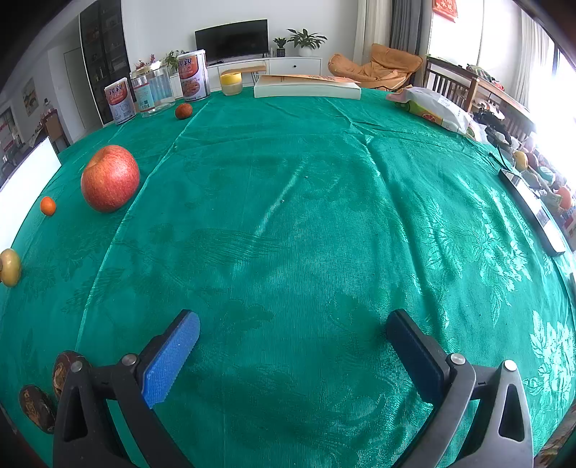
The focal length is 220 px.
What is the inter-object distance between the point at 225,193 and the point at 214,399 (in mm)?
150

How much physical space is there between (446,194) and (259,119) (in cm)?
25.6

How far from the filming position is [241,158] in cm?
20.8

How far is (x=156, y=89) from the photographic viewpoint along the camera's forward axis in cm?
32.4

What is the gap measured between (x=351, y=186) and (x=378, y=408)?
162mm

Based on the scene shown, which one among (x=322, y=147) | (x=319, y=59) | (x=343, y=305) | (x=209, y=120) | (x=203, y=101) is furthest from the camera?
(x=319, y=59)

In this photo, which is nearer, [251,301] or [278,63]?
[251,301]

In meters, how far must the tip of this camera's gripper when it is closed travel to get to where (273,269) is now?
0.03

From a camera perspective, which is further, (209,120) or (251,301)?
(209,120)

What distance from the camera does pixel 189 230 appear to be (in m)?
0.15

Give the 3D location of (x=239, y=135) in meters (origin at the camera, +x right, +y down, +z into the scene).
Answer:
(-0.064, -0.139, 0.244)

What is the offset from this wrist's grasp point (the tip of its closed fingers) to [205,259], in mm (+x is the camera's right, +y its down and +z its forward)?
(-57, -29, 7)

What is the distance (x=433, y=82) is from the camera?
4.356ft

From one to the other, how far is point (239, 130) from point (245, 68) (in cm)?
251.9

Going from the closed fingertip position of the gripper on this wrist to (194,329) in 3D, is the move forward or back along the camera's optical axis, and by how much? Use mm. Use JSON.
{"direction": "back", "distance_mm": 28}

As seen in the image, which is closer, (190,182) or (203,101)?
(190,182)

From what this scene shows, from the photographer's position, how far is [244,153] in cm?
21.4

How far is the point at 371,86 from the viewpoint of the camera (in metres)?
1.30

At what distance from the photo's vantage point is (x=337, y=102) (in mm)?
328

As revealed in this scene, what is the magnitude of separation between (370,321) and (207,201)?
149 millimetres

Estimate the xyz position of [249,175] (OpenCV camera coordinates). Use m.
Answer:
(-0.037, -0.065, 0.189)

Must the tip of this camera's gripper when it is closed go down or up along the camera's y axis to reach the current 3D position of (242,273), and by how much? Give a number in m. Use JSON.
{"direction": "up", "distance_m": 0.021}

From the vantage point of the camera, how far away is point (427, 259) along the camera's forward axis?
0.13 meters

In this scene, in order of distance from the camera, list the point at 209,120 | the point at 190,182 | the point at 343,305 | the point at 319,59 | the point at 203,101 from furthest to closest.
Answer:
1. the point at 319,59
2. the point at 203,101
3. the point at 209,120
4. the point at 190,182
5. the point at 343,305

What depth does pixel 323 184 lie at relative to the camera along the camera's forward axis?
179 mm

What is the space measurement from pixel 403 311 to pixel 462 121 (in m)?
0.40

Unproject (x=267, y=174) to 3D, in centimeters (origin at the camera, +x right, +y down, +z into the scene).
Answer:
(-2.1, -6.5, 18.9)
